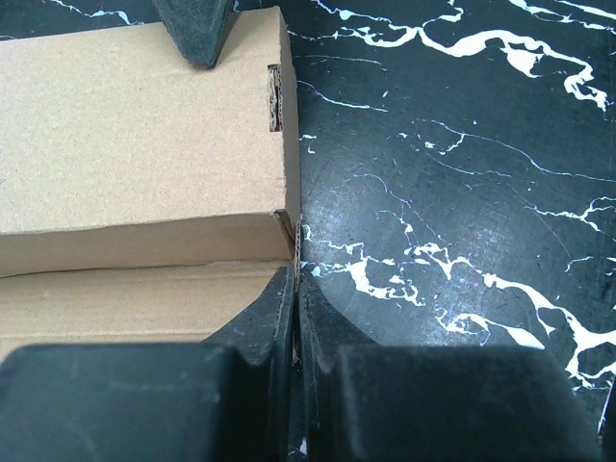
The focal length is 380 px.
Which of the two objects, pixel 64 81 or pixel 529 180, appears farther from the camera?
pixel 529 180

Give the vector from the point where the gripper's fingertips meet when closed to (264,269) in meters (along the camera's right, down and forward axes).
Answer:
(-0.015, -0.003, 0.020)

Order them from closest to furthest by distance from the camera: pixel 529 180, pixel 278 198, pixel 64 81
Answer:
pixel 278 198 < pixel 64 81 < pixel 529 180

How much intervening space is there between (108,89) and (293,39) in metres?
0.108

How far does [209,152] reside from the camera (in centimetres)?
13.3

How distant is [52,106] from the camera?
0.149 meters

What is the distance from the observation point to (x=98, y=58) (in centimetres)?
15.5

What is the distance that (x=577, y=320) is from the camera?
155mm

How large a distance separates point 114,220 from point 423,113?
15.0cm

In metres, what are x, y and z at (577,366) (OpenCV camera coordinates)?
(0.112, 0.054, 0.150)

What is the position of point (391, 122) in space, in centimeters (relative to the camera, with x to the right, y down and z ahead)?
(4.5, -5.6, 19.0)

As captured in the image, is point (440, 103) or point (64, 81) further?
point (440, 103)

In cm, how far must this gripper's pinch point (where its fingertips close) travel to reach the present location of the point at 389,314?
4.6

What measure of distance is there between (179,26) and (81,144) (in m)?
0.057

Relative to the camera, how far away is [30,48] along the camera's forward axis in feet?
0.526

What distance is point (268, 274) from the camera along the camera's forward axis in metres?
0.168

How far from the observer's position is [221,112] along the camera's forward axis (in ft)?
0.453

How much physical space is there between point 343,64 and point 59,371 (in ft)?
0.668

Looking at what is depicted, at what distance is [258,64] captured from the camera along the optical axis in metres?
0.143

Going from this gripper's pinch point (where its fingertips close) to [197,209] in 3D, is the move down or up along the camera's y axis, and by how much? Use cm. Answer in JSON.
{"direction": "up", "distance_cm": 2.7}

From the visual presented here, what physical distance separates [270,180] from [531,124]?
0.453 feet

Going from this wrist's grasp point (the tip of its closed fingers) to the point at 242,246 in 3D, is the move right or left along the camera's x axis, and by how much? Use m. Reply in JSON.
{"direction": "left", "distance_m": 0.022}

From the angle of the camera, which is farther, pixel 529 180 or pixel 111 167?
pixel 529 180

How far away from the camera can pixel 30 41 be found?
0.162 metres

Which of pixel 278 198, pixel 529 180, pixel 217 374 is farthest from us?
pixel 529 180

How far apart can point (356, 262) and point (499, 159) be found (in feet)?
0.278

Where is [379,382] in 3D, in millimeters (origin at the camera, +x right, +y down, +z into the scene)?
(7, 12, 31)
